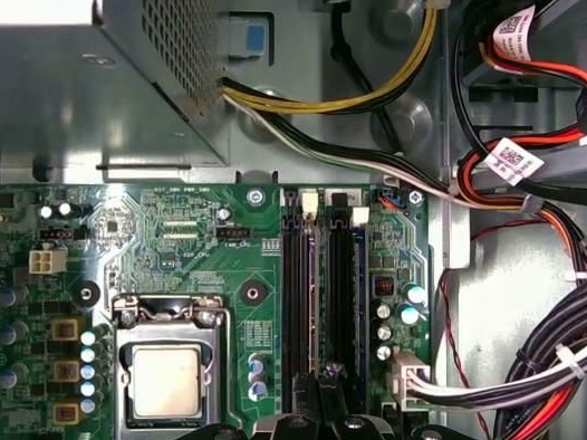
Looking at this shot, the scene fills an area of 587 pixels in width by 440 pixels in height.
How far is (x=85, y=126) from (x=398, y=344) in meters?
0.15

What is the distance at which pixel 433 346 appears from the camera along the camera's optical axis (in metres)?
0.21

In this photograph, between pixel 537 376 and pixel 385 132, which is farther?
pixel 385 132

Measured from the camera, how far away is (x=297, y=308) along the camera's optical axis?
0.650 ft

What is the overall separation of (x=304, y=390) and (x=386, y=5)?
0.597 feet

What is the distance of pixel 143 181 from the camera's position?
0.20 m

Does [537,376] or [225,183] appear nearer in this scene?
[537,376]

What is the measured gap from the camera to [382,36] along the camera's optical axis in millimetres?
215

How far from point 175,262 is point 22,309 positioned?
0.07 m

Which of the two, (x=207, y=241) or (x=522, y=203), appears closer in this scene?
(x=522, y=203)

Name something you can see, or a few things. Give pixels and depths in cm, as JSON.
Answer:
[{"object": "processor socket", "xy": [166, 379], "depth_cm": 19.4}, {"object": "green motherboard", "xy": [174, 240], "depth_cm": 20.1}]

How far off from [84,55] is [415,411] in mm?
185

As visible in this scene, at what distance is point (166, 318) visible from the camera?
0.20 m

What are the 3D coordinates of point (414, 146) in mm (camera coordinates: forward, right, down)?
(213, 59, -35)

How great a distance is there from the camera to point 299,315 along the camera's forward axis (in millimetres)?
198

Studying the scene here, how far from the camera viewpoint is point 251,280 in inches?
7.91

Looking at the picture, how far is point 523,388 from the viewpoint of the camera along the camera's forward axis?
5.96 inches

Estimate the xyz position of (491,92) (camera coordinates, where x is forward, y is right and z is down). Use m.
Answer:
(0.211, 0.095, -0.061)
